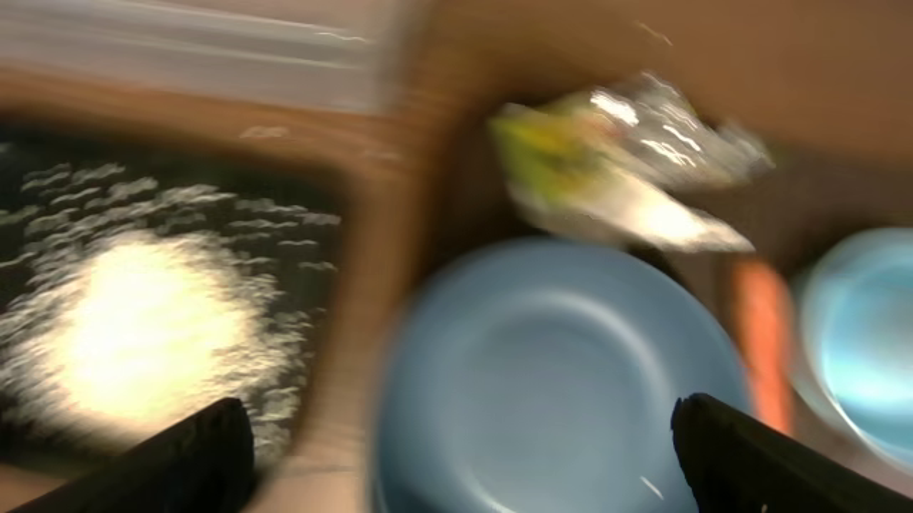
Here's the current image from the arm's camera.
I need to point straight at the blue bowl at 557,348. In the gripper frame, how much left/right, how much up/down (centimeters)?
6.1 centimeters to the right, then 10.7 centimeters down

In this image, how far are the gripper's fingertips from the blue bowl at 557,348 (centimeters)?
20.6 centimeters

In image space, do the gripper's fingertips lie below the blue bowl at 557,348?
yes

